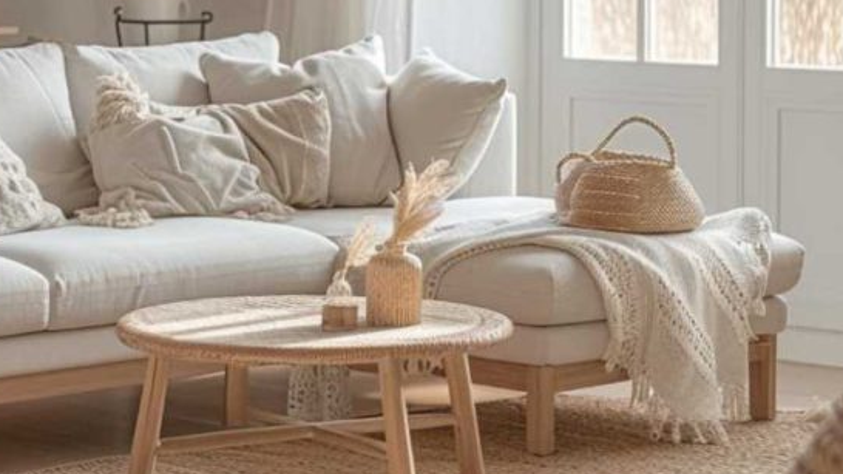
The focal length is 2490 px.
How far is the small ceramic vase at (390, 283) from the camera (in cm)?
487.1
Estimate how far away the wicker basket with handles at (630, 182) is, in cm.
576.2
